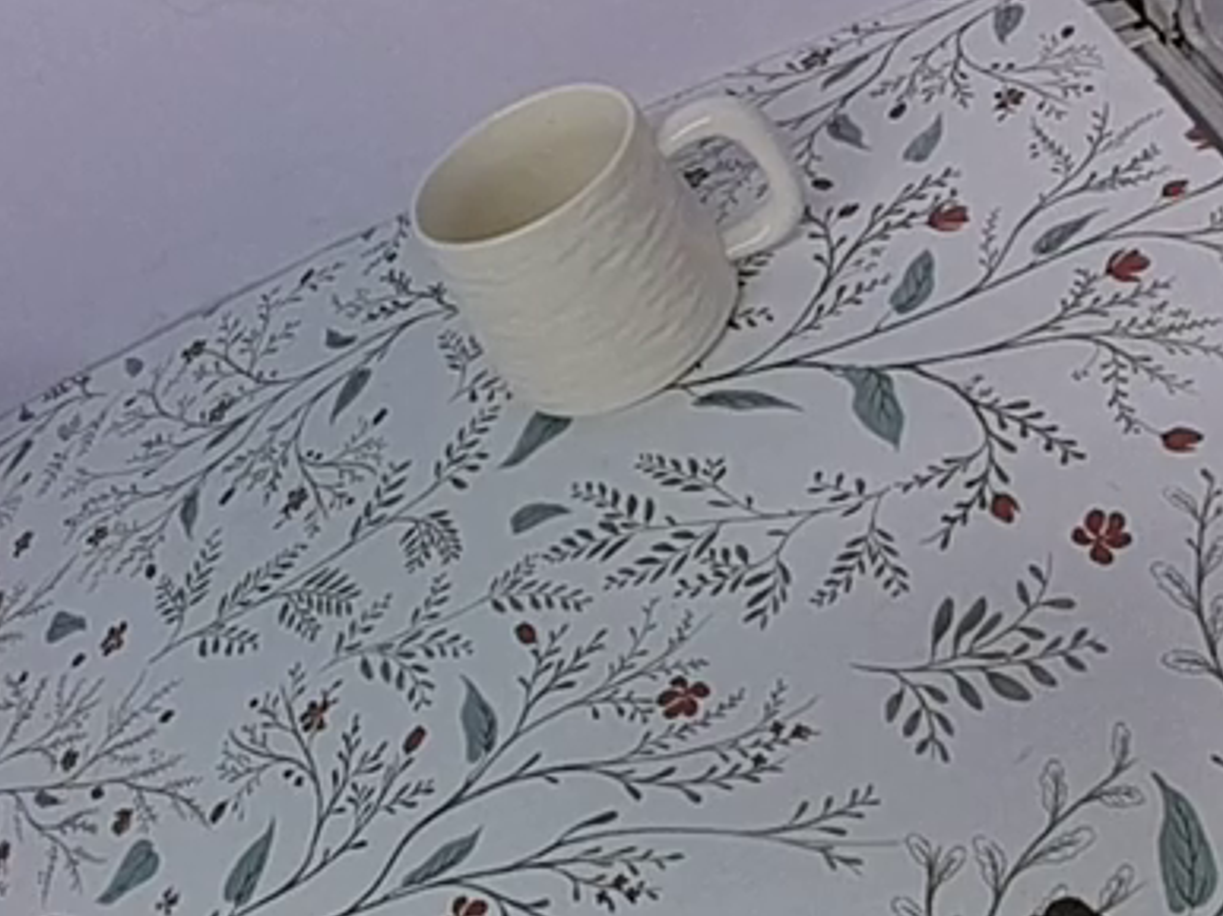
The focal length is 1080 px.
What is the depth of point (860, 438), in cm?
33.1
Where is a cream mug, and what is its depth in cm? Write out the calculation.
Position in the image: (584, 264)
Edges: (469, 320), (772, 128)
Size in pixels = √((772 − 469)² + (320 − 128)²) = 359 px
Real size ≈ 12.4 cm
Depth = focal length × real size ÷ size in pixels = 1080 × 12.4 ÷ 359 = 37.3 cm
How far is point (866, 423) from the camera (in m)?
0.333
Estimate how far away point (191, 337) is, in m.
0.600
